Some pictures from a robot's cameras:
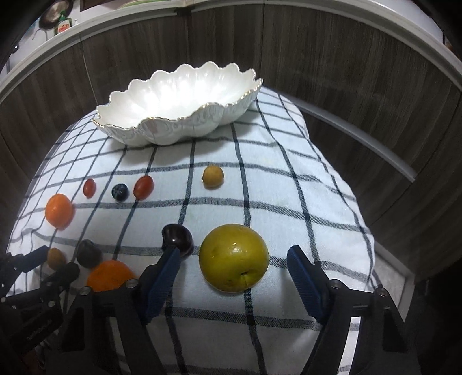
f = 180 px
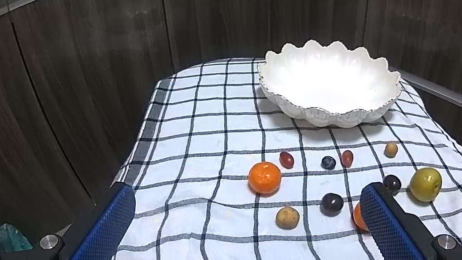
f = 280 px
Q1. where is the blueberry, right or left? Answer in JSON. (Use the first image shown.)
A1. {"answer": "left"}

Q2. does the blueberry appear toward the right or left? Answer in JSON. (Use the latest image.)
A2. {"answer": "right"}

